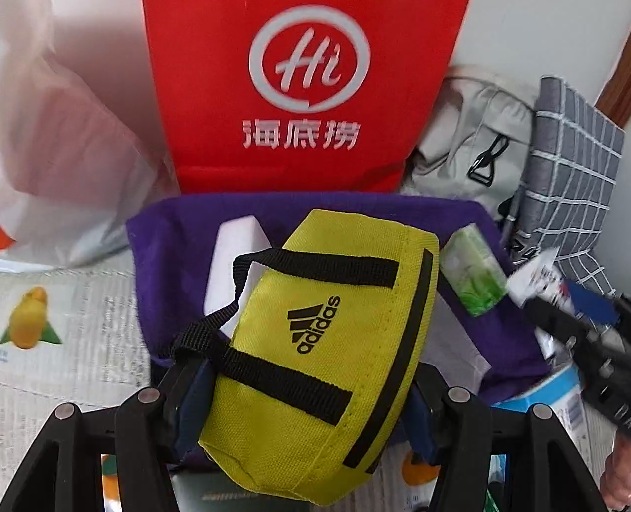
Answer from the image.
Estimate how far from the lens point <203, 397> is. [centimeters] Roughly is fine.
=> Looks like 8 cm.
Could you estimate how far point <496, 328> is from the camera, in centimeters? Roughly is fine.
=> It's 26 cm away.
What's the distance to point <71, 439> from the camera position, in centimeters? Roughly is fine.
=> It's about 5 cm away.
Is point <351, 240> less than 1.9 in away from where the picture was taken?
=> No
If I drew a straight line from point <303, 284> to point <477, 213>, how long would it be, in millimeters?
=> That's roughly 278 mm.
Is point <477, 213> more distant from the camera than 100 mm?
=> Yes
